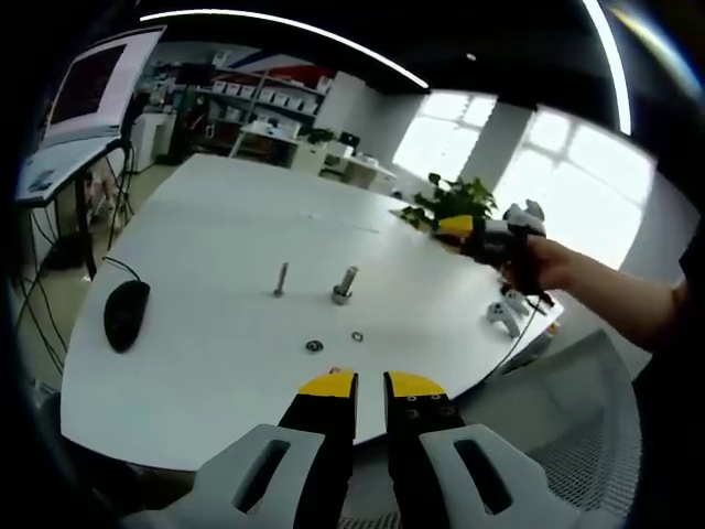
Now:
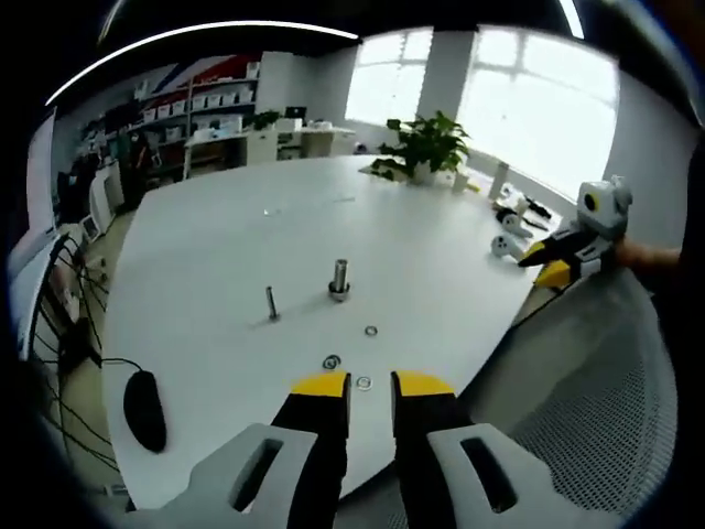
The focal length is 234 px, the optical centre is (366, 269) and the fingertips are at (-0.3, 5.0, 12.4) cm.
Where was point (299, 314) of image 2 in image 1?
[299, 300]
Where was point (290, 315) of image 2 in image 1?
[291, 298]
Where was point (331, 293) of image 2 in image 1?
[333, 294]
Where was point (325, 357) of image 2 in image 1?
[309, 340]
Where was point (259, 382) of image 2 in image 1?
[243, 339]
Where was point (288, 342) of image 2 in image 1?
[282, 318]
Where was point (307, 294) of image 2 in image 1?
[313, 288]
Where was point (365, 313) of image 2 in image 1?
[357, 321]
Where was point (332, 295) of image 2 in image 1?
[334, 296]
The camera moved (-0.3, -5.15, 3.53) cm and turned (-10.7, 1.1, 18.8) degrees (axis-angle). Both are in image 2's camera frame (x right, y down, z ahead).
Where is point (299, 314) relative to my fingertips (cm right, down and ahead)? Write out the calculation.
In image 1: (299, 300)
Lens distortion: small
Without the rotation = (299, 300) rotated by (10.7, -1.1, -18.8) degrees = (302, 277)
Shift in y = 277 - 314 = -37 px
Pixels from centre = 277 - 269 = 8 px
Depth = (focal length · move down - pixels from centre · move ahead) / shift = (234 · (-5.15) - 8 · 3.53) / (-37) = (-1205.1 - 28.24) / (-37) = -1233.34 / (-37) = 33.3 cm
Right of the camera ≈ -10.0 cm
Down from the camera ≈ 6.8 cm
From the fingertips = (right, down, depth) - fingertips = (-10.0, 6.8, 33.3) - (-0.3, 5.0, 12.4) = (-9.7, 1.8, 20.9) cm
Between the fingers? no
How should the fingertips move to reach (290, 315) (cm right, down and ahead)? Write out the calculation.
In image 1: (291, 298)
Lens distortion: small
Without the rotation = (291, 298) rotated by (10.7, -1.1, -18.8) degrees = (293, 278)
Shift in y = 278 - 315 = -37 px
Pixels from centre = 278 - 269 = 9 px
Depth = (focal length · move down - pixels from centre · move ahead) / shift = (234 · (-5.15) - 9 · 3.53) / (-37) = (-1205.1 - 31.77) / (-37) = -1236.87 / (-37) = 33.4 cm
Right of the camera ≈ -11.5 cm
Down from the camera ≈ 7.0 cm
From the fingertips = (right, down, depth) - fingertips = (-11.5, 7.0, 33.4) - (-0.3, 5.0, 12.4) = (-11.2, 2.0, 21.0) cm
Between the fingers? no
